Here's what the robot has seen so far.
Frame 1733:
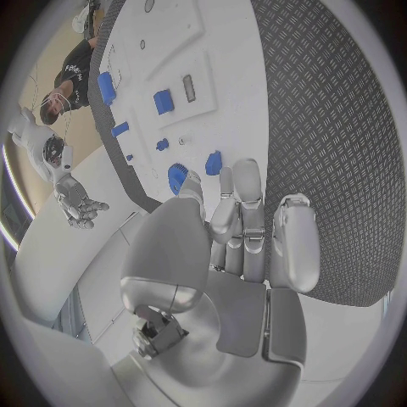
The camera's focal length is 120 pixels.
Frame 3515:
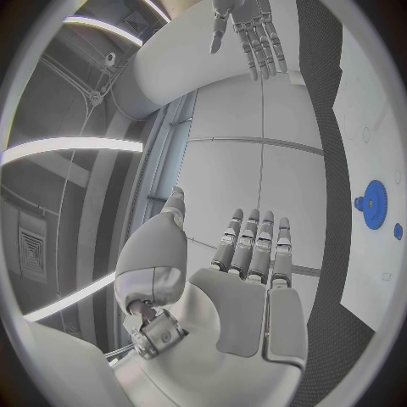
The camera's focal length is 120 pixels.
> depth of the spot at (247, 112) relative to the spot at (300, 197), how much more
32.2cm
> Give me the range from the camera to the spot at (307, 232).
69.9cm
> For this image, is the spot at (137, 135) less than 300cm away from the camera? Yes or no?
Yes
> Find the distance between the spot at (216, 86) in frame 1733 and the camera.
9.1cm
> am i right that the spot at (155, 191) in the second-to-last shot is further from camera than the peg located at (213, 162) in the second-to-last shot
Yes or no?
Yes
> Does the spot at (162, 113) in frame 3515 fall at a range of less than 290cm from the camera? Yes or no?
Yes
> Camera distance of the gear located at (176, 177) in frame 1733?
18.0cm
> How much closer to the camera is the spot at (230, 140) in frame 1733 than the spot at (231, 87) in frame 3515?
112.6cm
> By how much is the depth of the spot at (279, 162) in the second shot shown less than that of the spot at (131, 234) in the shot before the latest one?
46.5cm
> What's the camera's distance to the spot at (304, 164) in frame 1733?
8.6cm
